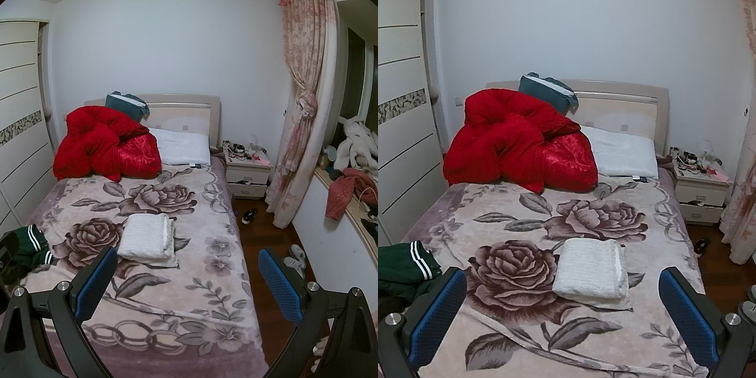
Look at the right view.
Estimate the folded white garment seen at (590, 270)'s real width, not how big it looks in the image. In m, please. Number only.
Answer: 0.250
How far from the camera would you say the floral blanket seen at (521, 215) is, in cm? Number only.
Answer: 119.5
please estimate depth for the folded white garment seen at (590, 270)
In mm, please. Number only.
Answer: 801
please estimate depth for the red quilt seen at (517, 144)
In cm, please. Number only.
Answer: 132.5
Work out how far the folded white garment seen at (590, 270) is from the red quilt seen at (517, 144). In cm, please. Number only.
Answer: 84.4
